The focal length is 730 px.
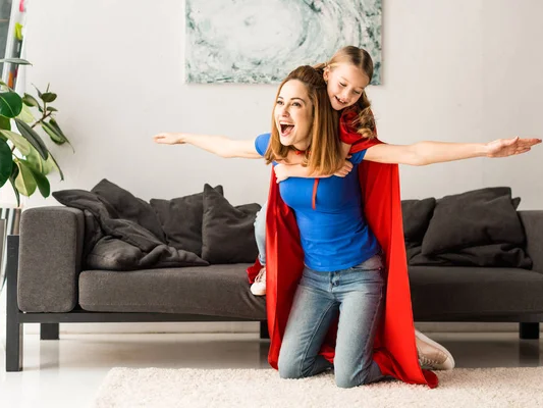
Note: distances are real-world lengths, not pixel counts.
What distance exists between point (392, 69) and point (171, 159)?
1419 mm

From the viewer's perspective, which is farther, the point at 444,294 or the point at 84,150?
the point at 84,150

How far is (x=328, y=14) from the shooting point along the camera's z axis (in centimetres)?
430

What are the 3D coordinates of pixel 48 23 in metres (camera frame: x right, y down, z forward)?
(-1.29, -1.04, 4.23)

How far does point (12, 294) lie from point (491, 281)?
83.9 inches

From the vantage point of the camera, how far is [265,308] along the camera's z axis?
316 cm

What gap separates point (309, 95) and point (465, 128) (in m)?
1.89

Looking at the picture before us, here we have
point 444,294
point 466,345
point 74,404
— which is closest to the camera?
point 74,404

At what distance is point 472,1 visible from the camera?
4373 mm

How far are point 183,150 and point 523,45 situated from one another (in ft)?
6.97

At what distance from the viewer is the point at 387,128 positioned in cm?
437

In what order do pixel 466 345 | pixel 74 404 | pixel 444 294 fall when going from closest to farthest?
pixel 74 404 < pixel 444 294 < pixel 466 345

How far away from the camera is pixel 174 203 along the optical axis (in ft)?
13.1

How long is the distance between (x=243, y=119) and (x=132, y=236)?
1206mm

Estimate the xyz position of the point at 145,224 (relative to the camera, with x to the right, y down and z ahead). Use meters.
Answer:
(-0.66, 0.11, 3.83)

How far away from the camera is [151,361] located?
3513 millimetres

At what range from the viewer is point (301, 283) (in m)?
3.02

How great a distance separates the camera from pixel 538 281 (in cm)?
330

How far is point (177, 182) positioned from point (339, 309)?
5.44 feet

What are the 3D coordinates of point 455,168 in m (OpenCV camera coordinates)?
(1.11, -0.21, 4.40)

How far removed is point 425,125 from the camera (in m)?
4.38

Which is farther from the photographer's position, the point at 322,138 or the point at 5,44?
the point at 5,44

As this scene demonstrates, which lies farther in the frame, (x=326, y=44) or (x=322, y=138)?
(x=326, y=44)
